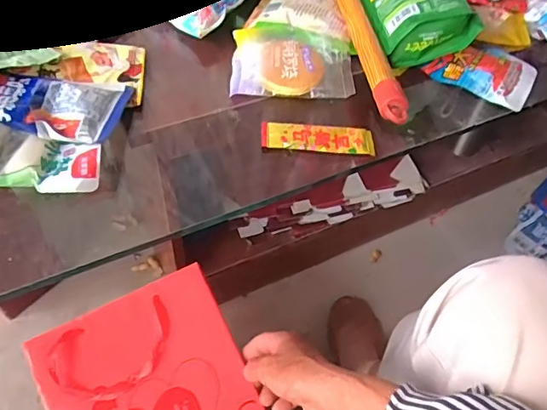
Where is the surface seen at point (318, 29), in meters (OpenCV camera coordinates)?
(0.051, -0.199, 0.548)

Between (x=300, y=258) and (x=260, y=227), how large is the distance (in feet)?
0.29

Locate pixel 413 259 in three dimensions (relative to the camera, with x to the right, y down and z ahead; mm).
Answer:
(293, 113, 1013)

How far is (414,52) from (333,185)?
0.39 meters

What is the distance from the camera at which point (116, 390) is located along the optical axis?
0.47 m

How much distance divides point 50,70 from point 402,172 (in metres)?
0.63

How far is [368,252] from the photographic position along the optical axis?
966mm

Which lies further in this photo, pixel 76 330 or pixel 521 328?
pixel 76 330

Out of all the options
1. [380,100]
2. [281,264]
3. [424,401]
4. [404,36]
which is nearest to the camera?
[424,401]

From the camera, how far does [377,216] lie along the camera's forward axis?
0.89 m

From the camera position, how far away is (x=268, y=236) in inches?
32.85

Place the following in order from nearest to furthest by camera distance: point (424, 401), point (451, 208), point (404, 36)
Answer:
point (424, 401)
point (404, 36)
point (451, 208)

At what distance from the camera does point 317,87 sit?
20.15 inches

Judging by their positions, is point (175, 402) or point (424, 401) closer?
point (424, 401)

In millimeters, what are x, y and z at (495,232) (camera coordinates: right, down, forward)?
(496, 62, 1083)

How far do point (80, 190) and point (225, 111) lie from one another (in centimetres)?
16.2

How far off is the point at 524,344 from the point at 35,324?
764 millimetres

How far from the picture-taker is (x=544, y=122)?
1049mm

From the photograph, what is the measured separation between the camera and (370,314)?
87.8 cm

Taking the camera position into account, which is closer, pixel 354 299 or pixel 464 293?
pixel 464 293

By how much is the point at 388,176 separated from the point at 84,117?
610 millimetres

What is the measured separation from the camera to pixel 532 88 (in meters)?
0.54

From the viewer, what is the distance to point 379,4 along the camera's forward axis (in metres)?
0.55
